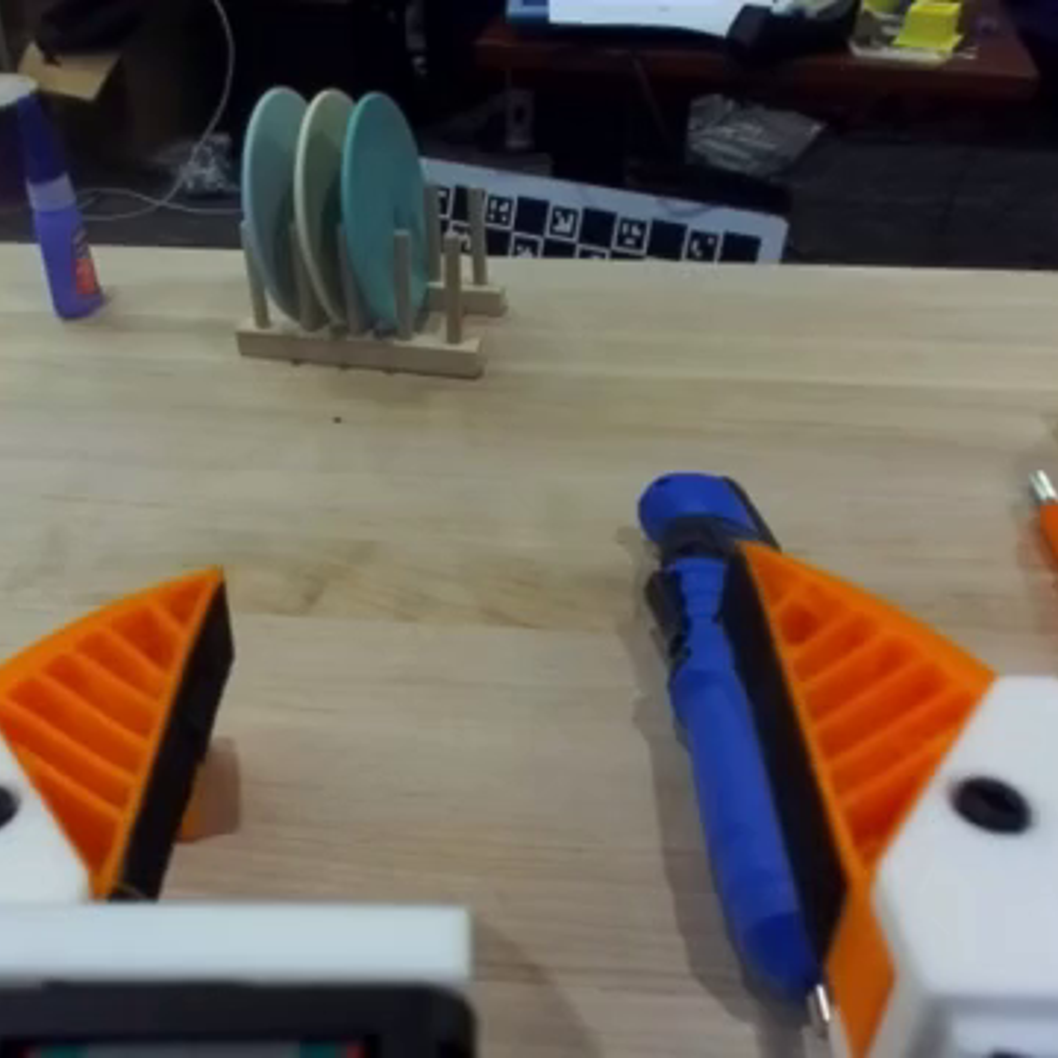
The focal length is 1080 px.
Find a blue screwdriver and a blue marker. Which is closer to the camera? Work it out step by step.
Blue screwdriver: at (697, 515), depth ≈ 40.2 cm
Blue marker: at (45, 174), depth ≈ 55.7 cm
Compare the depths: 40.2 < 55.7
Closer: blue screwdriver
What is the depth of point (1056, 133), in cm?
334.0
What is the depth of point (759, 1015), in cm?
29.0
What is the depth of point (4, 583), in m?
0.427
